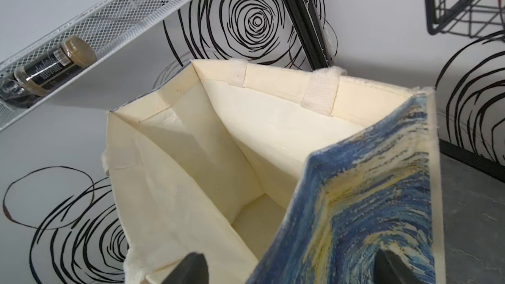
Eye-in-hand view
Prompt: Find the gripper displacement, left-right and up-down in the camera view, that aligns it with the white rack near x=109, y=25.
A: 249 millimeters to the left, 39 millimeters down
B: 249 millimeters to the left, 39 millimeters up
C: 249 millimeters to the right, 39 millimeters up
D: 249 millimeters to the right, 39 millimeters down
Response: B: 249 millimeters to the left, 39 millimeters up

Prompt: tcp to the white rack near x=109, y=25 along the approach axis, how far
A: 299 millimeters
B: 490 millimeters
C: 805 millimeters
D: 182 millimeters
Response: A: 299 millimeters

